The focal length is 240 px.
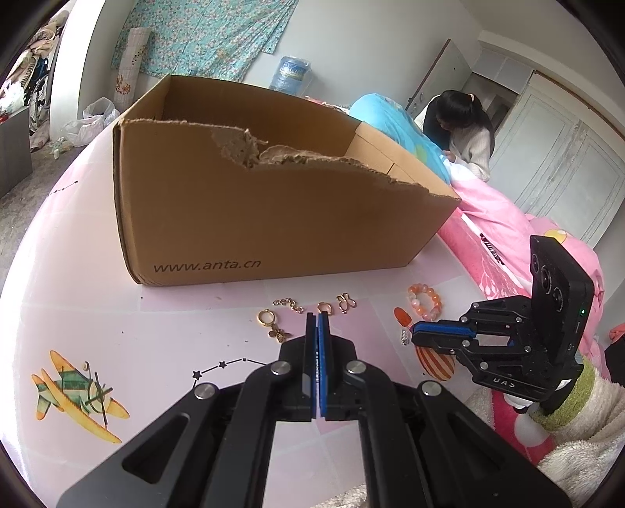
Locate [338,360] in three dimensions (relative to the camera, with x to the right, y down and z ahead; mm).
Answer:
(10, 38, 88)

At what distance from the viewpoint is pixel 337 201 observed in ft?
0.50

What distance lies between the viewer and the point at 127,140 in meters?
0.07

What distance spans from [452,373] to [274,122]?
0.38 m

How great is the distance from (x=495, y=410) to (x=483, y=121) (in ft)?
3.92

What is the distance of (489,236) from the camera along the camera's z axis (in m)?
0.52

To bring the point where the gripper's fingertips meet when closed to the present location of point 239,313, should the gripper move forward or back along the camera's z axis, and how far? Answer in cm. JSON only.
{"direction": "forward", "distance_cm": 3.2}

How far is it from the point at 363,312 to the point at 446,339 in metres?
0.08

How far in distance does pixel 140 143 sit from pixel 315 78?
2374 millimetres

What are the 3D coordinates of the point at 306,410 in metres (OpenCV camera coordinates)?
(-0.002, 0.048, 0.068)

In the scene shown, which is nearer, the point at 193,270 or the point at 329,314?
the point at 193,270

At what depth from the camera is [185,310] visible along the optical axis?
0.15 m

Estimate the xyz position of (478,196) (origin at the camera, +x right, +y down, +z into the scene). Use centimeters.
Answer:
(46.4, -18.6, 54.0)

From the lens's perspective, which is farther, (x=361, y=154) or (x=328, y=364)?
(x=361, y=154)

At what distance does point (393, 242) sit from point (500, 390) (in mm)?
172

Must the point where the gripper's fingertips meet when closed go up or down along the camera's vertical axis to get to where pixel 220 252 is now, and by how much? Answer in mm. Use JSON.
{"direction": "up", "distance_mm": 42}

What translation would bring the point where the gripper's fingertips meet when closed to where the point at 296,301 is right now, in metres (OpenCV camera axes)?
(-0.013, -0.004, 0.062)

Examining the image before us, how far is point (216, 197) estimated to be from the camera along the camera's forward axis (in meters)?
0.12

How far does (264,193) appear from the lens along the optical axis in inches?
4.93

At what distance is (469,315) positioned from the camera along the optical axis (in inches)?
7.69

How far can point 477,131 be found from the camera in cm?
82.2

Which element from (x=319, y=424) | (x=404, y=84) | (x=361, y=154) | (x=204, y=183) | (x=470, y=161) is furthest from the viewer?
(x=404, y=84)

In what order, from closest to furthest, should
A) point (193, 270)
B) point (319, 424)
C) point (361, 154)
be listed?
point (319, 424)
point (193, 270)
point (361, 154)

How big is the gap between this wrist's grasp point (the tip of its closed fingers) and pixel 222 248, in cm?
7.4

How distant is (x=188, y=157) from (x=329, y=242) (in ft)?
0.40

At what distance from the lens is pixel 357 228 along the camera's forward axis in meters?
0.19

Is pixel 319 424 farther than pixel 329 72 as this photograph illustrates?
No
